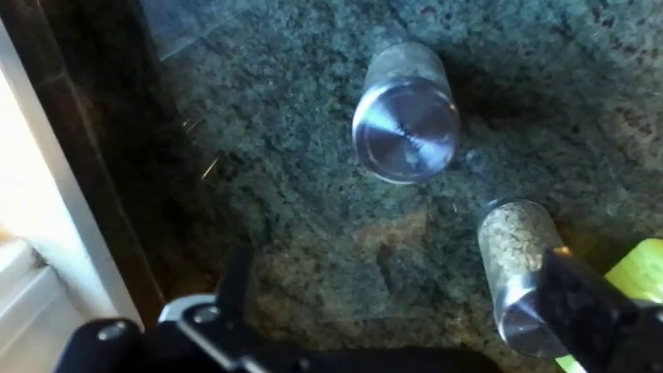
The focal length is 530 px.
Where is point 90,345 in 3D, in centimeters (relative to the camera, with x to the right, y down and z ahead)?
(-4.7, 3.1, 9.9)

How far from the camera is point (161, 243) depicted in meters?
0.37

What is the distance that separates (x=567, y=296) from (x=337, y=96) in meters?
0.19

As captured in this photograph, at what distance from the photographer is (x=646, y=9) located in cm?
27.4

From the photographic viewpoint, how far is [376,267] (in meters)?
0.36

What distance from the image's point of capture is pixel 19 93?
0.806 ft

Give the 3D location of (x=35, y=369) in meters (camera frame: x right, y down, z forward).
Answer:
(-0.155, 0.096, 0.262)

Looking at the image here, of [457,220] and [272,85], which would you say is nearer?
[272,85]

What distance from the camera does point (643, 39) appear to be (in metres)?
0.28

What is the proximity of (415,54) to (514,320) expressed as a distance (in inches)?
5.32

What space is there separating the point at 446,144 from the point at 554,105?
0.11m

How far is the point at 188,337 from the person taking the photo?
0.11m

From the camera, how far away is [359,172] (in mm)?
328

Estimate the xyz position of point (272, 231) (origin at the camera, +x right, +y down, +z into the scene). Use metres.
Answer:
(-0.040, 0.030, 0.354)

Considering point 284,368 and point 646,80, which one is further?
point 646,80

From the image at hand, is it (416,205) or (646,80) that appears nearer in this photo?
(646,80)

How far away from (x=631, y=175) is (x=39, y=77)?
1.134 ft

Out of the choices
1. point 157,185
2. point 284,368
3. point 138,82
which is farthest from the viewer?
point 157,185

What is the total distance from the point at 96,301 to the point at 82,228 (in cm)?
4.6

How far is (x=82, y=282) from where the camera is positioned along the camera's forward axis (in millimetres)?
286

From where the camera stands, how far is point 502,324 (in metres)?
0.26

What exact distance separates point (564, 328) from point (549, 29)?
186 millimetres

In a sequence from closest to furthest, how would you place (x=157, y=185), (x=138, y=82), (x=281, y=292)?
(x=138, y=82), (x=157, y=185), (x=281, y=292)
